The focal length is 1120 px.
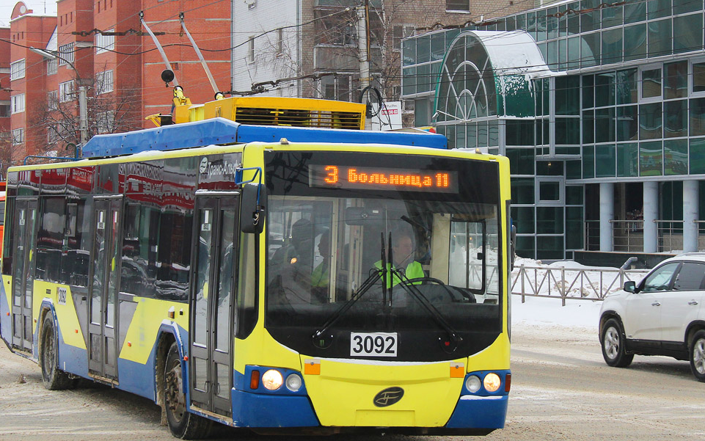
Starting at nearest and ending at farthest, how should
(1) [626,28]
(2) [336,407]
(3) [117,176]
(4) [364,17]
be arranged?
(2) [336,407] → (3) [117,176] → (4) [364,17] → (1) [626,28]

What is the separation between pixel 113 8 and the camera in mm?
77565

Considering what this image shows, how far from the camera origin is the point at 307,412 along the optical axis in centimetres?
864

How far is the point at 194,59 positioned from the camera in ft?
238

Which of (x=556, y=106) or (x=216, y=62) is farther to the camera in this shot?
(x=216, y=62)

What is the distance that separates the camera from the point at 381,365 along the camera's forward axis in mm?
8743

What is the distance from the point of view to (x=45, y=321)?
14.3m

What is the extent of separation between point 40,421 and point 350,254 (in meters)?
4.46

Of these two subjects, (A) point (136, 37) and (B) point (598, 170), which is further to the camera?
(A) point (136, 37)

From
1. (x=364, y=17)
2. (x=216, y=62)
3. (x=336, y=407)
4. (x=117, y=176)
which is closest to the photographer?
(x=336, y=407)

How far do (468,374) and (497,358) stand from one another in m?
0.30

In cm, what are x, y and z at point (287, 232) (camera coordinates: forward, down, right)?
(874, 10, -51)

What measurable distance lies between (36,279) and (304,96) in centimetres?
4184

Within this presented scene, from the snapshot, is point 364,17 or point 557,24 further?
point 557,24

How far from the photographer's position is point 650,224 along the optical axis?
42758 millimetres

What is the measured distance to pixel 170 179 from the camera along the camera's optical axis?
10.5 metres

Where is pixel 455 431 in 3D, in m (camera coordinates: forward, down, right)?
(9.22, 1.73, 0.85)

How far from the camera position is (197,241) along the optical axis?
9.70m

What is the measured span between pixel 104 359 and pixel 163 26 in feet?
210

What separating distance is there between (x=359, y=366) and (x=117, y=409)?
14.9ft

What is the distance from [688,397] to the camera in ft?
44.5

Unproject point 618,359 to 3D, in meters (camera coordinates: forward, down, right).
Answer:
(17.15, 2.12, 4.06)

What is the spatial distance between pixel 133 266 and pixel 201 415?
2383 mm
